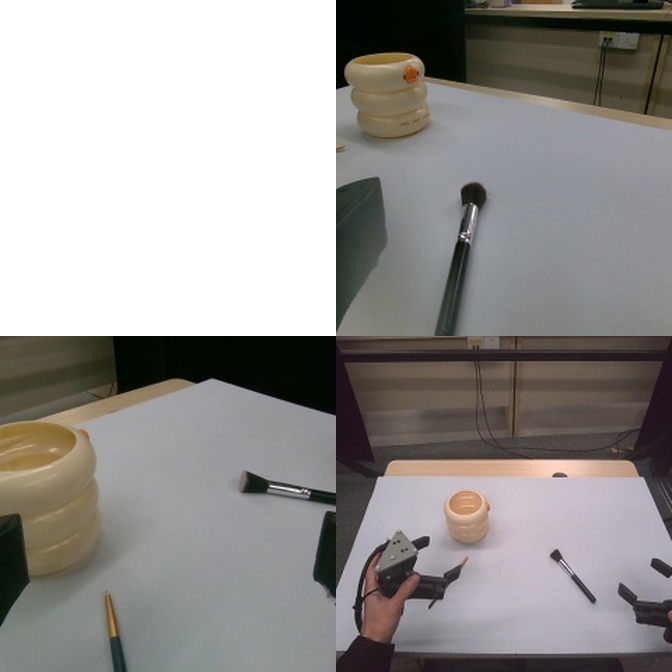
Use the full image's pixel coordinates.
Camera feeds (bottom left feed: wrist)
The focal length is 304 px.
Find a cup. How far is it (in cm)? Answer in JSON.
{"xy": [27, 494], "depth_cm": 19.8}
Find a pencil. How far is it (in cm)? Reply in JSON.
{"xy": [112, 633], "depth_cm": 20.8}
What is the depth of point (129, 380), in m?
1.482
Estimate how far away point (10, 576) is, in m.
0.081
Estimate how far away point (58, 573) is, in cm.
25.2
